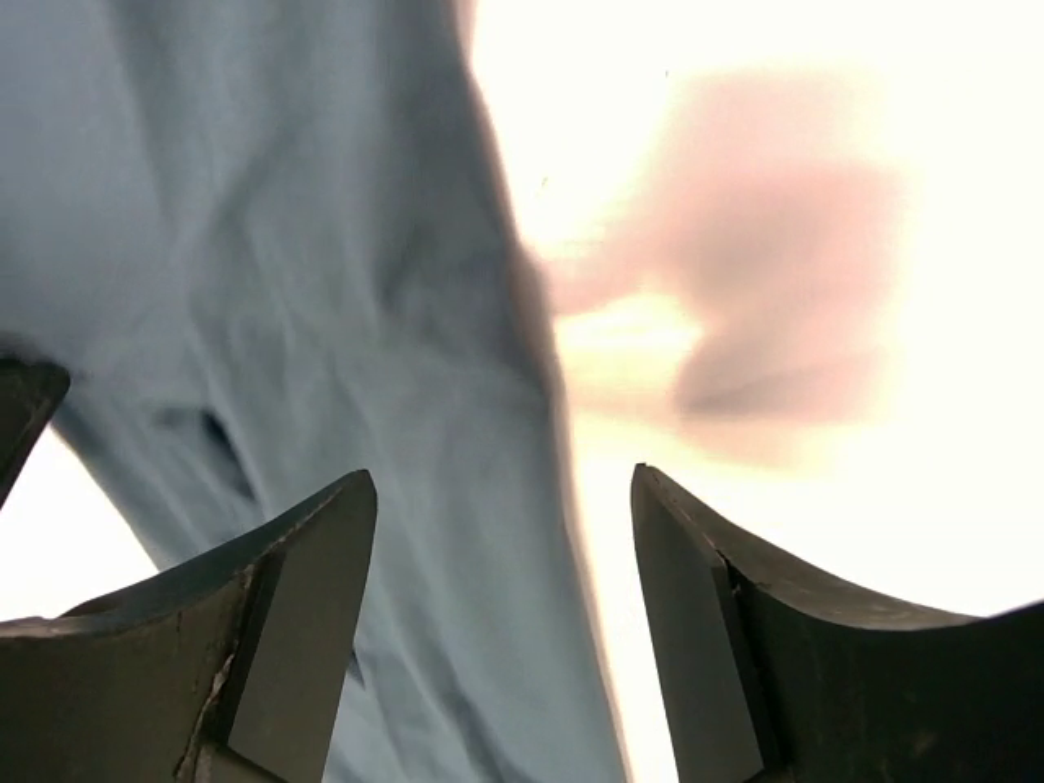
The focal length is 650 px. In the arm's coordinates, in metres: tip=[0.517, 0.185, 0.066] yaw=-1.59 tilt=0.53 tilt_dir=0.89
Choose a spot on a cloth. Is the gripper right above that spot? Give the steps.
Cloth: at (255, 232)
Spot straight below the gripper: (552, 414)
Gap right in the picture ≈ -0.079 m
Gap up in the picture ≈ 0.044 m
Picture right, in the arm's axes = (cos(yaw), sin(yaw)) = (cos(-1.59), sin(-1.59)) = (-0.019, -1.000)
Picture up, in the arm's axes = (-sin(yaw), cos(yaw)) = (1.000, -0.019)
Move = gap right * picture right + gap up * picture up = -0.079 * (-0.019, -1.000) + 0.044 * (1.000, -0.019) = (0.046, 0.078) m
Target = tip + move = (0.517, 0.185) + (0.046, 0.078) = (0.563, 0.263) m
Distance to move = sqrt(0.046^2 + 0.078^2) = 0.091 m
Lined up (within 0.02 m)? 0.091 >= 0.02, so no
